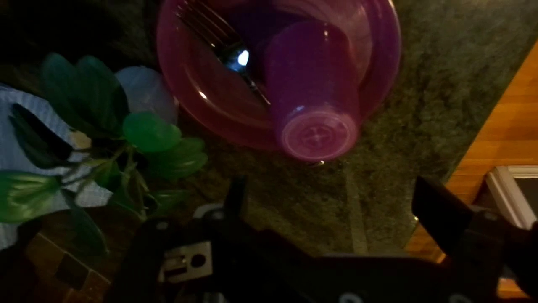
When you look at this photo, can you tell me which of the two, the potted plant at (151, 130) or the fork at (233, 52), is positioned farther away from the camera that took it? The fork
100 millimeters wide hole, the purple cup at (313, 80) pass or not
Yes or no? Yes
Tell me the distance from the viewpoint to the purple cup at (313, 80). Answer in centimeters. About 19.4 centimeters
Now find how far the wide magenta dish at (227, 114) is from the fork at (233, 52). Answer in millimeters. About 69 millimeters
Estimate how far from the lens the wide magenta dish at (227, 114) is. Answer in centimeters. About 29.5 centimeters
